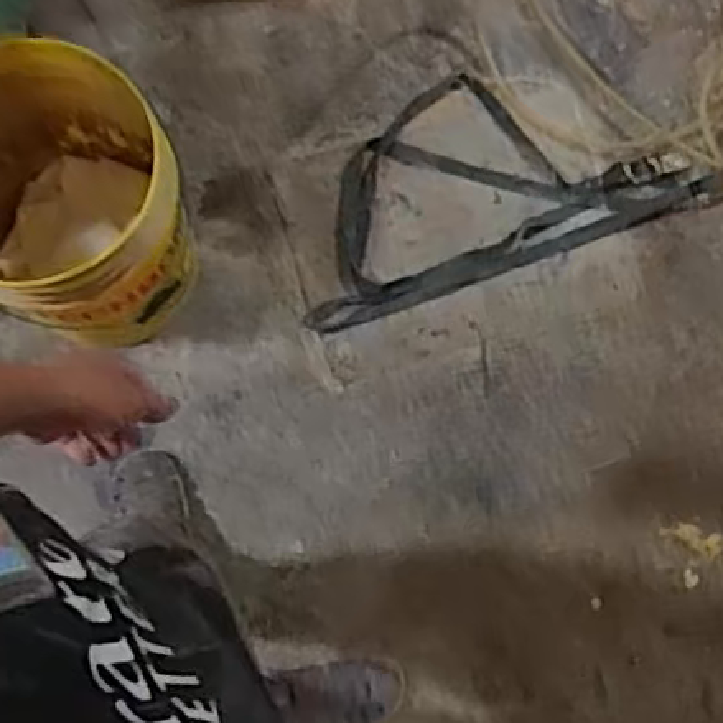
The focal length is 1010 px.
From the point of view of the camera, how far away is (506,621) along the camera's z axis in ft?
4.858

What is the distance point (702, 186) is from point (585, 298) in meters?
0.263

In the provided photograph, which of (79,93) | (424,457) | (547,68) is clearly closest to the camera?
(79,93)

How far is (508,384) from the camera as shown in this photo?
1558mm

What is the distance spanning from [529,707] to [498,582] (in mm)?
188

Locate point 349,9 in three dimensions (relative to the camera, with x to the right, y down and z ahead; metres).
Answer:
(-0.016, -0.585, 1.730)

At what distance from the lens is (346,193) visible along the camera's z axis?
1643 millimetres

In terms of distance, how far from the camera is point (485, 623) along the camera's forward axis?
1484 millimetres

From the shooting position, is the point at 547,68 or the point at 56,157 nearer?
the point at 56,157

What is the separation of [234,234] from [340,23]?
0.404 meters

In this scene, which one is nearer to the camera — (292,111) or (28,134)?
(28,134)

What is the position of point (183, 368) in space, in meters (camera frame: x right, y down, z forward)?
(-0.270, 0.012, 1.579)

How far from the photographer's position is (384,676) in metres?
1.465

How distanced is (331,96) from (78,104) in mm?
450

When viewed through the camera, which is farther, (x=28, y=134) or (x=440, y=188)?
(x=440, y=188)

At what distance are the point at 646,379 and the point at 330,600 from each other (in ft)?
1.938

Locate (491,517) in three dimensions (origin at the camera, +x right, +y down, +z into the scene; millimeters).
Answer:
(198, 237, 1512)

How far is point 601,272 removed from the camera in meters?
1.597

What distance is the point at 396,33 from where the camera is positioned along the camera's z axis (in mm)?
1711

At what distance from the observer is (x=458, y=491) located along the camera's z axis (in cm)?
152.2

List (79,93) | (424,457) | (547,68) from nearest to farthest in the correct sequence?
(79,93) → (424,457) → (547,68)

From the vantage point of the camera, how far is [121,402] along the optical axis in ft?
2.502

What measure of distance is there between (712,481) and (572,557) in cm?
24.4
